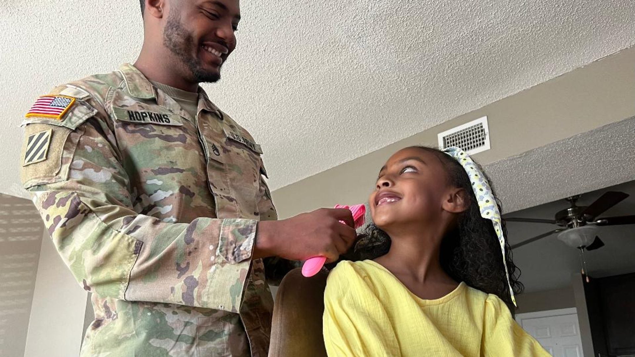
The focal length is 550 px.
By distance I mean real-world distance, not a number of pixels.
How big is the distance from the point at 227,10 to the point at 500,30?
1446 mm

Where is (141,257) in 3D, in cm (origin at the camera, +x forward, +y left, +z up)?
(84, 27, -12)

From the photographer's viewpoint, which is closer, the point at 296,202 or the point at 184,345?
the point at 184,345

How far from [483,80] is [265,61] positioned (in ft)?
3.47

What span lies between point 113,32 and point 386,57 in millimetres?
1211

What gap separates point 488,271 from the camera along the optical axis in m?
1.32

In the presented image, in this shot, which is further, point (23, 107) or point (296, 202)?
point (296, 202)

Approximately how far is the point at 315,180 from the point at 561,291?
5.26 m

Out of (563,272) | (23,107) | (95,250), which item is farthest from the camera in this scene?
(563,272)

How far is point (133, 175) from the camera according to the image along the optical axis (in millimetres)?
1029

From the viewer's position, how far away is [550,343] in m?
7.28

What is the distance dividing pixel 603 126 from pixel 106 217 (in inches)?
85.9

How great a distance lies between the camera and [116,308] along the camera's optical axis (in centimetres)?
93

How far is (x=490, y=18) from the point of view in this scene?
2.23 meters

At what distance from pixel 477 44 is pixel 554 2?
0.36 metres

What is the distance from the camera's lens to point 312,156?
11.5ft

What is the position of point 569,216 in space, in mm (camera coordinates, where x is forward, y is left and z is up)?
(4066, -1875, -282)

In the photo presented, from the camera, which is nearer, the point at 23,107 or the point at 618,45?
the point at 618,45

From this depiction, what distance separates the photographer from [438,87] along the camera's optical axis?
271cm

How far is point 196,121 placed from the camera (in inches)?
45.7

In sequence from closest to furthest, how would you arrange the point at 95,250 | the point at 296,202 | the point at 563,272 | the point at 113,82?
the point at 95,250 → the point at 113,82 → the point at 296,202 → the point at 563,272

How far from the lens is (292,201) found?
153 inches

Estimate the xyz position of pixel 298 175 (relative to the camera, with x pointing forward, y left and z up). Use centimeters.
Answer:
(381, 13, 2)
